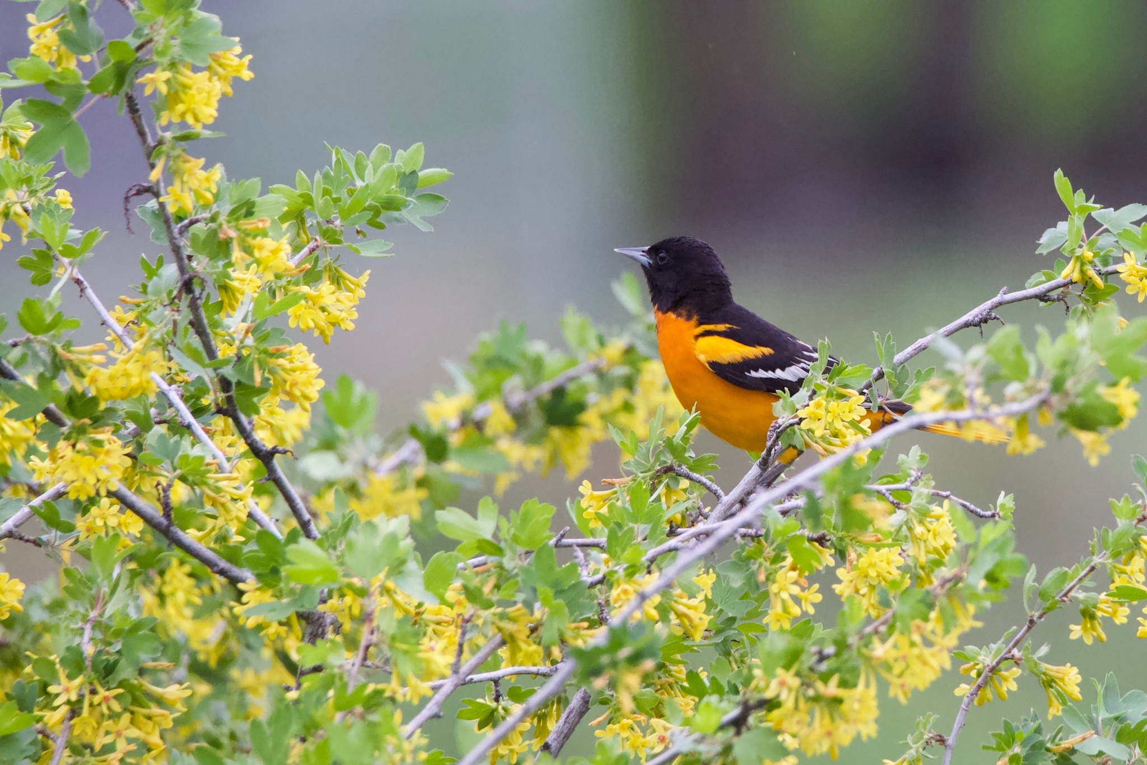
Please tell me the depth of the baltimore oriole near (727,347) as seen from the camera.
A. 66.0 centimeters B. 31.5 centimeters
A.
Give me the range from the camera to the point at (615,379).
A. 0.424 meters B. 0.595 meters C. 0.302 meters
B.
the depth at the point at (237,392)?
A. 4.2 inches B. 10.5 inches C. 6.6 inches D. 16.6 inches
D.
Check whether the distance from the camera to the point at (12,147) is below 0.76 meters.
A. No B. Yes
B.
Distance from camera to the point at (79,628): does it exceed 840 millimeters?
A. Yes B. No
B.
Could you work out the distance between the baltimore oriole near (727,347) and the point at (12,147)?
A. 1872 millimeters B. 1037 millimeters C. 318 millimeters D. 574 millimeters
C.
